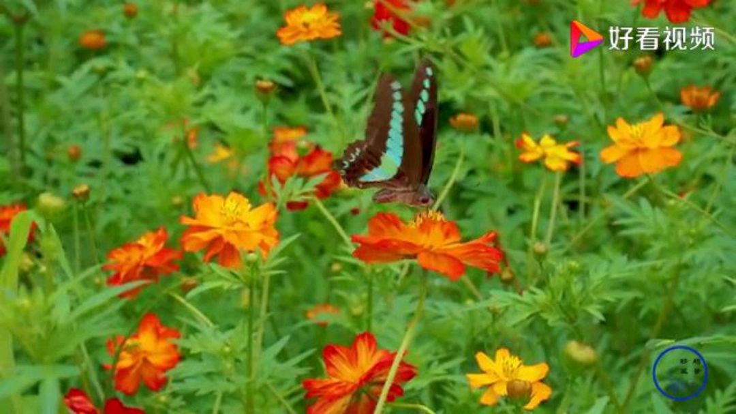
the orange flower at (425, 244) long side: 5 centimeters
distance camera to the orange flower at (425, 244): 68 centimeters
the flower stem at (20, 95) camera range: 102 centimeters
